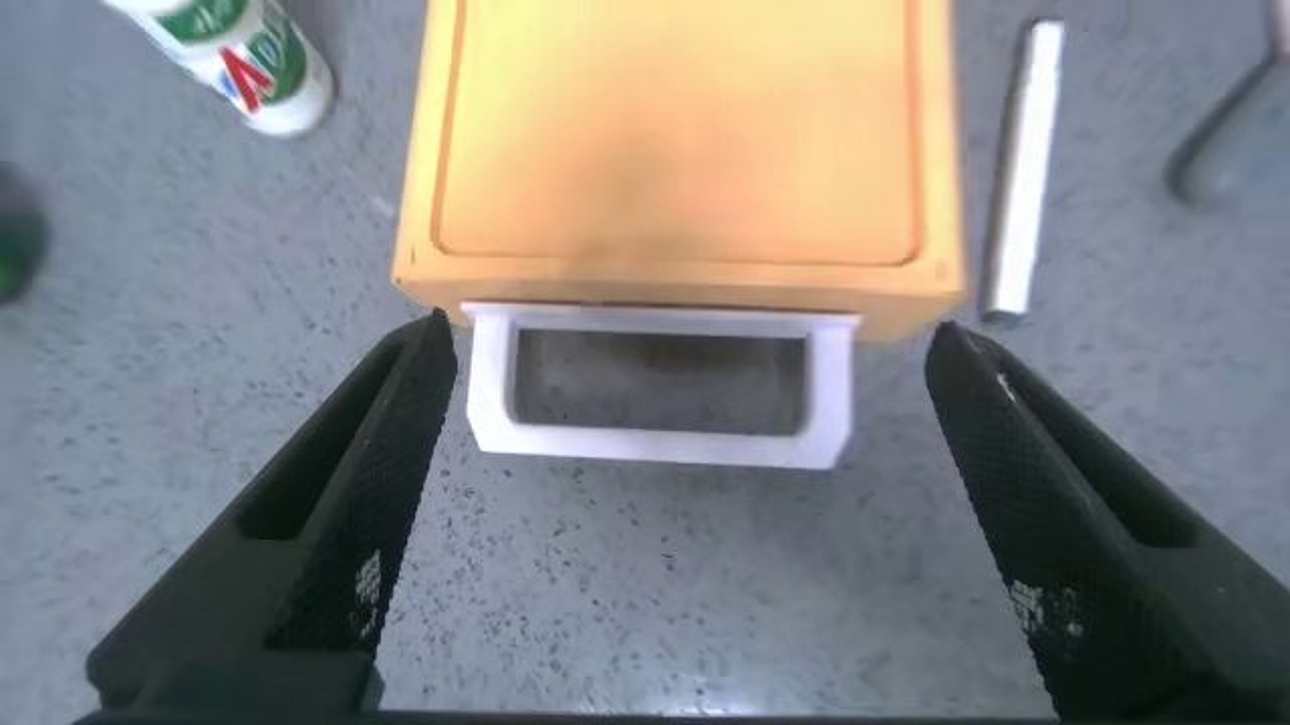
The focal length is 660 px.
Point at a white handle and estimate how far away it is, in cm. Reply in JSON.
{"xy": [809, 450], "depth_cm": 23.9}
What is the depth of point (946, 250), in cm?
21.4
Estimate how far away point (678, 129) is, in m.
0.233
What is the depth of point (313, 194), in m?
0.319
